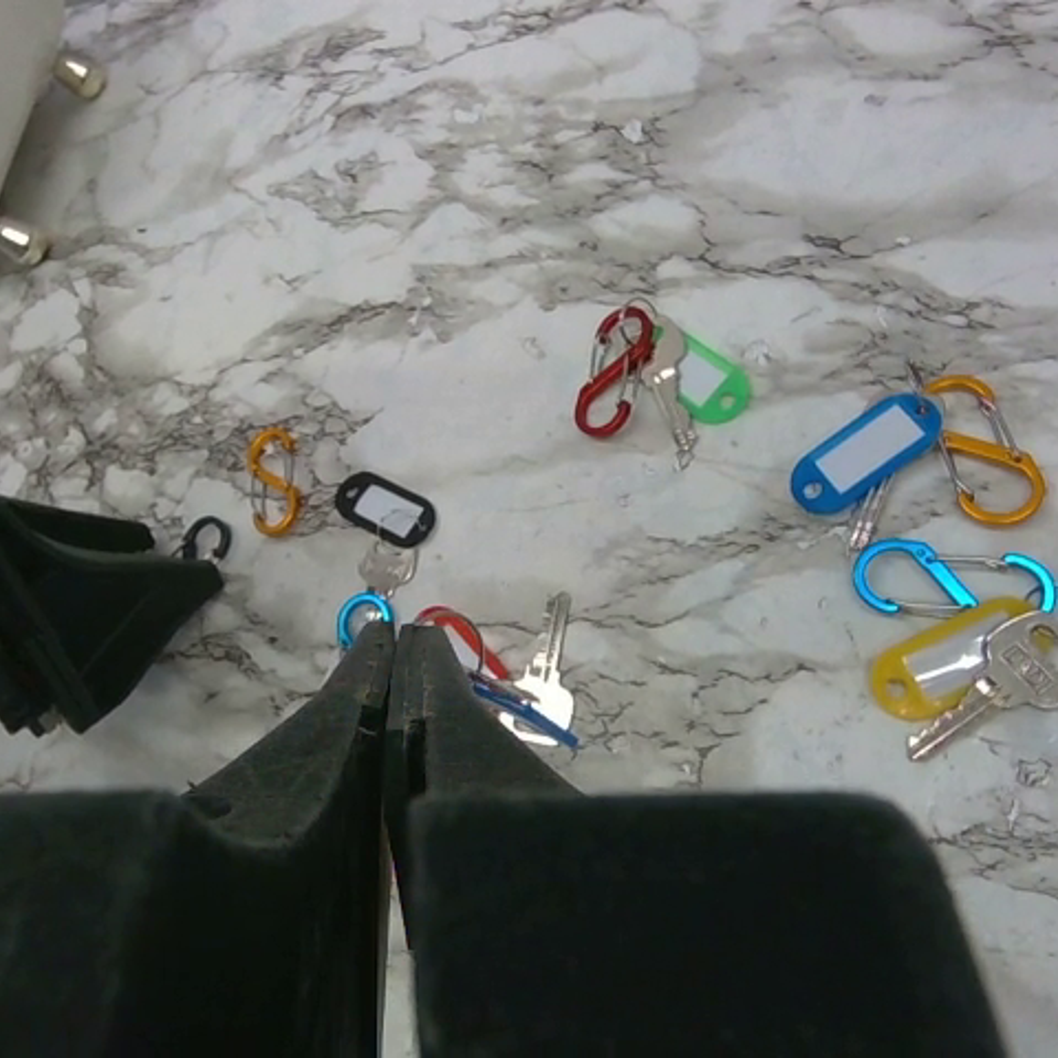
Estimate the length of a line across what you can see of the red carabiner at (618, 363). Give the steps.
Physical span ≈ 5.2 cm
Edges: (597, 437), (635, 306)
Span in pixels = √((635 − 597)² + (437 − 306)²) = 136 px
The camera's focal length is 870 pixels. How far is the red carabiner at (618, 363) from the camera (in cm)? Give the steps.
Distance from the camera = focal length × physical span / span in pixels = 870 × 5.2 / 136 = 33.3 cm
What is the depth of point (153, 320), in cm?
45.6
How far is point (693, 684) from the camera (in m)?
0.277
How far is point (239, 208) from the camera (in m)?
0.455
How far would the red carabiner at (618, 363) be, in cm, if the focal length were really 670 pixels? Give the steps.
Distance from the camera = focal length × physical span / span in pixels = 670 × 5.2 / 136 = 25.6 cm
